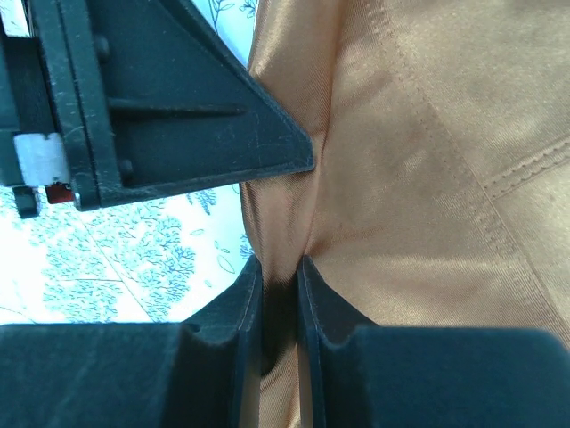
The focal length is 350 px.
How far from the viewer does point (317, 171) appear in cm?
14.2

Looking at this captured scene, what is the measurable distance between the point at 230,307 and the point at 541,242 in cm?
11.8

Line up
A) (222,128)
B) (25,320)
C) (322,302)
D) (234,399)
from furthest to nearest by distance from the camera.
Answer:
1. (25,320)
2. (222,128)
3. (322,302)
4. (234,399)

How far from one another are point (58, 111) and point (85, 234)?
131mm

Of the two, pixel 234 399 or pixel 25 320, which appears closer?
pixel 234 399

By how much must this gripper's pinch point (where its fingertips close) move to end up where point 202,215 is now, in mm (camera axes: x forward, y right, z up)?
(18, -38, 20)

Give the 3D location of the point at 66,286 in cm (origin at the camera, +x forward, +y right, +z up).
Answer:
(19.7, -12.4, -3.9)

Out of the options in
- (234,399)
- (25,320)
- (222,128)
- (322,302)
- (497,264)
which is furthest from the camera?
(25,320)

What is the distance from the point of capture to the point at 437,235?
0.14m

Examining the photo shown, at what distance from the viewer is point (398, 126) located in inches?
5.37

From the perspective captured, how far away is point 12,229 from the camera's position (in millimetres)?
203

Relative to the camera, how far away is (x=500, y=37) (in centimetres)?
12.4

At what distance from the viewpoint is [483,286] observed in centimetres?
13.7

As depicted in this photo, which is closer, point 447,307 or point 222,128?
point 222,128

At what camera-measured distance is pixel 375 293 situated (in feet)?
0.48

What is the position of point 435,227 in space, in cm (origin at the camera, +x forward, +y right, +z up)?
(13.9, 6.0, -0.4)

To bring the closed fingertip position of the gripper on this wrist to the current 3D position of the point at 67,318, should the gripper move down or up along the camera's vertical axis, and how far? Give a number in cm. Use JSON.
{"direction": "down", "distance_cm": 3.9}

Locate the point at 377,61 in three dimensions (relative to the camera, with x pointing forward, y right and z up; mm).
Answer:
(133, 35, 60)

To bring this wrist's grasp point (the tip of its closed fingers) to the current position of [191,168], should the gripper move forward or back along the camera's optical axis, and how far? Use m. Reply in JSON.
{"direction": "back", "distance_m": 0.042}

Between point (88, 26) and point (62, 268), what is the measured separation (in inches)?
6.32

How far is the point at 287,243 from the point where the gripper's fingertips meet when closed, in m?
0.01

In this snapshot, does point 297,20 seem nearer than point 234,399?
No

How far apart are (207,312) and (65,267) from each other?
0.15 metres

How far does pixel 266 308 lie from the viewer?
0.432ft

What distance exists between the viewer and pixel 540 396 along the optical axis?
0.03m
